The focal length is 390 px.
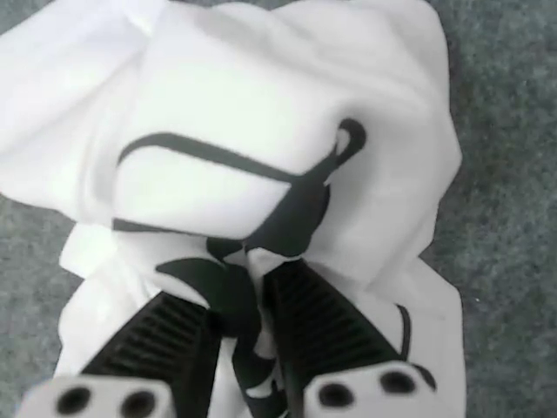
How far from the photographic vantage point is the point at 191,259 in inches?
4.04

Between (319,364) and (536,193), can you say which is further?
(536,193)

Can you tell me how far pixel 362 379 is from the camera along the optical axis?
0.249ft

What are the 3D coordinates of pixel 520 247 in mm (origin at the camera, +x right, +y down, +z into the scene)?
(79, 13, 132)

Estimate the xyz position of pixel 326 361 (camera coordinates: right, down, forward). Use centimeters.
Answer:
(0.9, 3.3, 8.6)

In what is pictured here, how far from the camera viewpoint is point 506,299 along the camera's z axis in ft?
0.450

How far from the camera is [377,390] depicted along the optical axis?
73 mm

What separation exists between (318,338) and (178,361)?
0.032 meters

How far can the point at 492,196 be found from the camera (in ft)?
0.434

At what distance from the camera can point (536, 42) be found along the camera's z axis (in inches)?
4.78

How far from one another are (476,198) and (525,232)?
0.063 ft

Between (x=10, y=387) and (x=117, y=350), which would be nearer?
(x=117, y=350)

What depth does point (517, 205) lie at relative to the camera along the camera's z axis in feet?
0.424

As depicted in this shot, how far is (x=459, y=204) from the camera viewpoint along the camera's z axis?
0.438 ft

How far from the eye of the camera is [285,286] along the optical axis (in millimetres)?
112

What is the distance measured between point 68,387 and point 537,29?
0.155 meters

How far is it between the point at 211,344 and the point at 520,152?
0.372 feet

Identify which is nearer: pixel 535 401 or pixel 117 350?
pixel 117 350

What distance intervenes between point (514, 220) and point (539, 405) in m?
0.070

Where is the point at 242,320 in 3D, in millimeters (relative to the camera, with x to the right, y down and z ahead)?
(-12, 30, 108)
